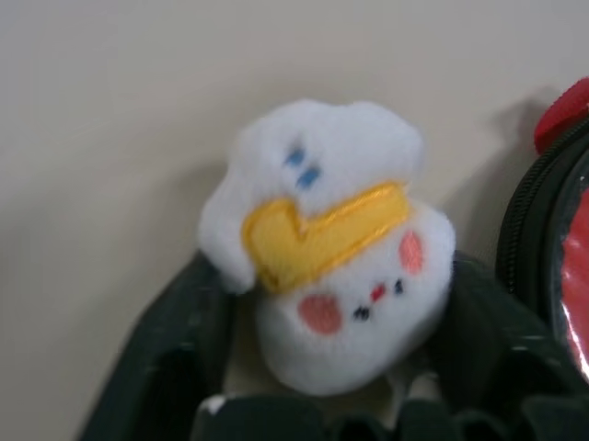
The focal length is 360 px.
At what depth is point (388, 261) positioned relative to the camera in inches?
2.98

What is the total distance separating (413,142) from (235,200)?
0.143 ft

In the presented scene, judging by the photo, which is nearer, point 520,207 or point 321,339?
point 321,339

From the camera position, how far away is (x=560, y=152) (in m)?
0.104

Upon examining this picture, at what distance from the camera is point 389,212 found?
0.079 metres

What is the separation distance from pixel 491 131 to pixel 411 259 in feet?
0.261

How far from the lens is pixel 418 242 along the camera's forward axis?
0.078m

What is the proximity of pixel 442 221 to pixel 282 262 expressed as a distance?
1.52 inches

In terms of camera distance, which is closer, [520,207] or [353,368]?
[353,368]

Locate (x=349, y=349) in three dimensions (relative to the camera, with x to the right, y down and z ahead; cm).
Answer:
(1.1, 2.6, 7.4)

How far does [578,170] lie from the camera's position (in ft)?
0.318

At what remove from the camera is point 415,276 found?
2.98 inches

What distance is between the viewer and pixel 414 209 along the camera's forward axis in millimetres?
83

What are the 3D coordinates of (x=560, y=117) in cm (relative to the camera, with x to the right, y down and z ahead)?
(8.6, -3.4, 11.6)

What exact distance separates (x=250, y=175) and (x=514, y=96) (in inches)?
4.51

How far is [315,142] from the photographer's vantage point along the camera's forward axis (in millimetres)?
79

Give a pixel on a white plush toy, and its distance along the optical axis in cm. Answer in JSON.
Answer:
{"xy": [326, 252], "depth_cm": 7.5}
